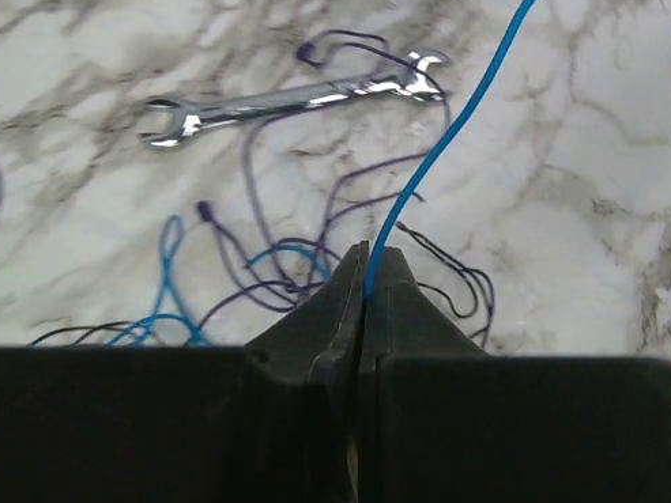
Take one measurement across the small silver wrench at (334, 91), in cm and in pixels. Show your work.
Real span ≈ 12.4 cm
Opposite edges: (170, 120), (426, 75)
Span in the image = sqrt((426 - 170)^2 + (120 - 75)^2) = 260 px
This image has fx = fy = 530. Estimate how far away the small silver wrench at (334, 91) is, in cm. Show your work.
Distance from the camera = focal length * real span / span in the image = 530 * 12.4 / 260 = 25.3 cm
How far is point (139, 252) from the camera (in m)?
0.232
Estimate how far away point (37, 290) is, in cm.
22.2
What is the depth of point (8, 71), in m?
0.239
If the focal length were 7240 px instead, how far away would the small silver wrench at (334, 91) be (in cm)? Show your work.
Distance from the camera = focal length * real span / span in the image = 7240 * 12.4 / 260 = 345.3 cm
